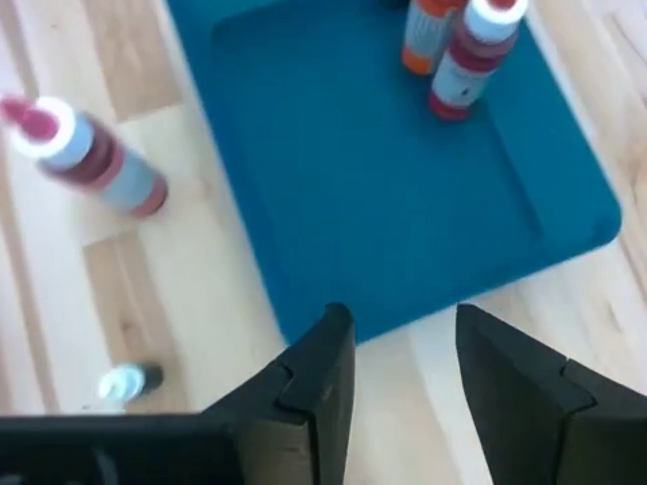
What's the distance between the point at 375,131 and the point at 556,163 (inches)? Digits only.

4.7

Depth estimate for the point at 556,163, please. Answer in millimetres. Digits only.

250

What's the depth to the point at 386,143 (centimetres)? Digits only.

29.9

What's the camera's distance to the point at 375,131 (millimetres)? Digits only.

301

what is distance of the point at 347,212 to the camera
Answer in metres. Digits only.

0.292

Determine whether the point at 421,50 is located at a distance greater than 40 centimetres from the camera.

nope

